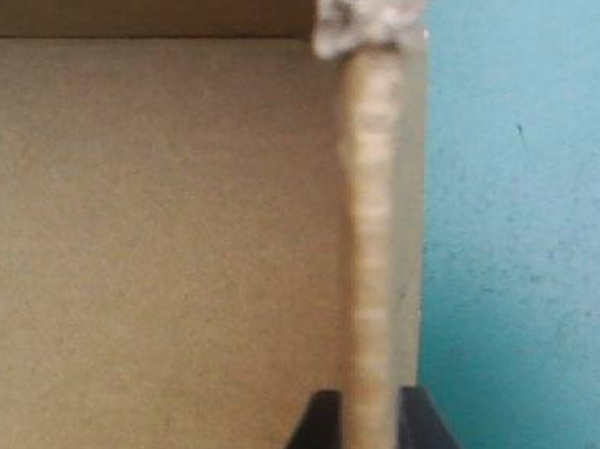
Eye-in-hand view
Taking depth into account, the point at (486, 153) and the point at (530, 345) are 87mm apart.
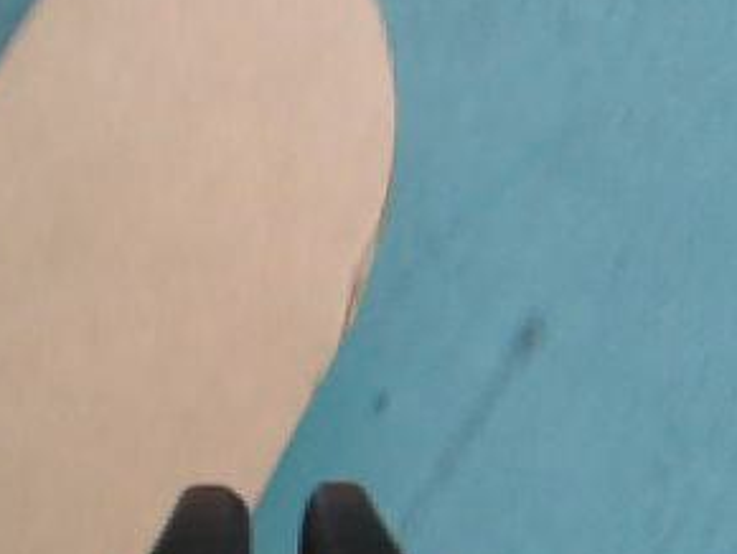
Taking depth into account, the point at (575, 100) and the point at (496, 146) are 22mm apart.
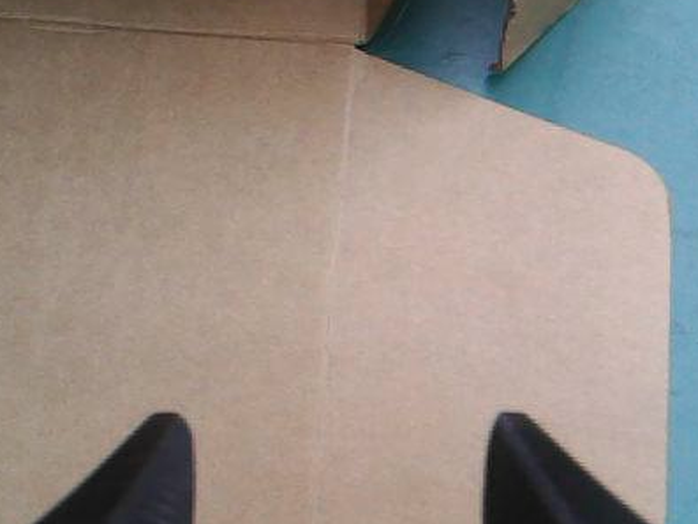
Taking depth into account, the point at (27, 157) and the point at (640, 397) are 199mm apart.
